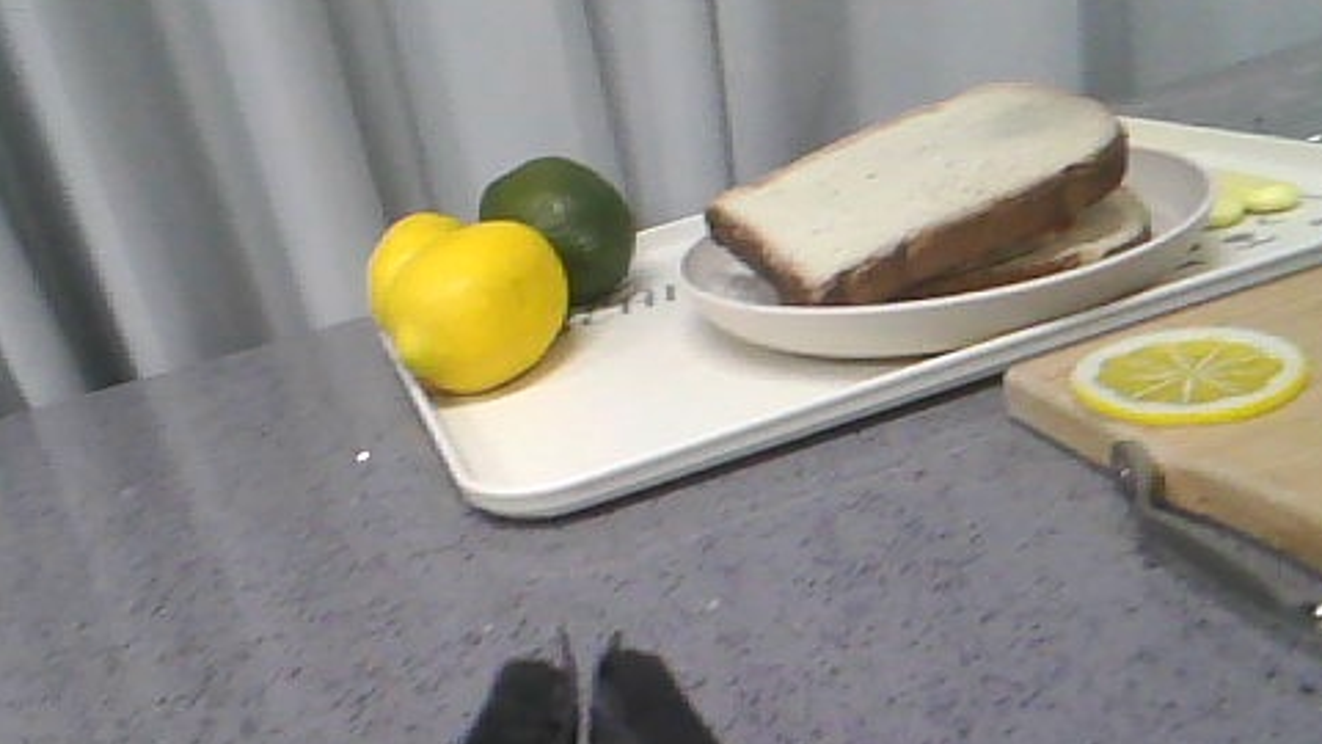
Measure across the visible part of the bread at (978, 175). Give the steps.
Real size ~ 13.8 cm
Endpoints: (746, 264), (1119, 122)
Size in pixels = sqrt((1119 - 746)**2 + (264 - 122)**2) = 399 px
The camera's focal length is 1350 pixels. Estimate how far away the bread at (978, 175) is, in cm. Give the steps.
Distance from the camera = focal length * real size / size in pixels = 1350 * 13.8 / 399 = 46.7 cm
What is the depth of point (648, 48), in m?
0.702
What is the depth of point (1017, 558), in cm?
33.7
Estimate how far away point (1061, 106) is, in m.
0.503
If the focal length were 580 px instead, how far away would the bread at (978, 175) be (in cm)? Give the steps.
Distance from the camera = focal length * real size / size in pixels = 580 * 13.8 / 399 = 20.1 cm
